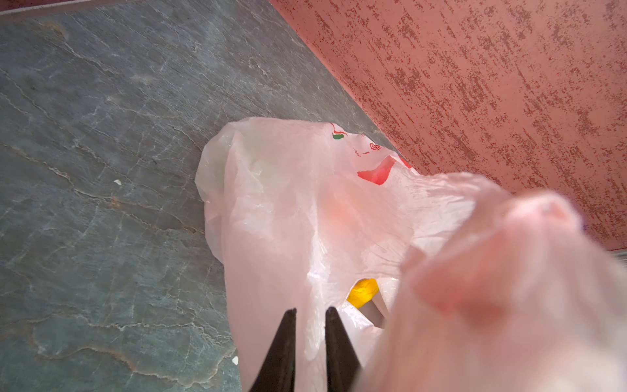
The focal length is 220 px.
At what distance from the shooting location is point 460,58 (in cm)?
46.7

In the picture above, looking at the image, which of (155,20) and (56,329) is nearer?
(56,329)

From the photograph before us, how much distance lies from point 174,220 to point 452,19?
0.580m

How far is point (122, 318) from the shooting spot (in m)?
0.174

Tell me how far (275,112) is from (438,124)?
1.429 feet

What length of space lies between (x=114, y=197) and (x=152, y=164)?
0.044 m

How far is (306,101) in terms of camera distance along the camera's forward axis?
44.1 centimetres

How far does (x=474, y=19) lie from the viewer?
423mm

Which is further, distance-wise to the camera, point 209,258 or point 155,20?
point 155,20

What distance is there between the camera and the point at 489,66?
0.459 metres

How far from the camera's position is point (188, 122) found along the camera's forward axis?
0.270m

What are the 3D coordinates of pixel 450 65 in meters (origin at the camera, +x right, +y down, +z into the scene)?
(0.304, -0.263, 0.481)

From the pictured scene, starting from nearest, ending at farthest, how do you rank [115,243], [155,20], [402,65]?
[115,243] < [155,20] < [402,65]

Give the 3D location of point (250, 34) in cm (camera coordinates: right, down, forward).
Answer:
(-11.3, -28.1, 41.4)

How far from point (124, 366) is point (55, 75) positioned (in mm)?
249

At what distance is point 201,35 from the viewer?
337mm

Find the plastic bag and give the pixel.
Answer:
[281,210]

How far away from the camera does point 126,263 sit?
187 mm
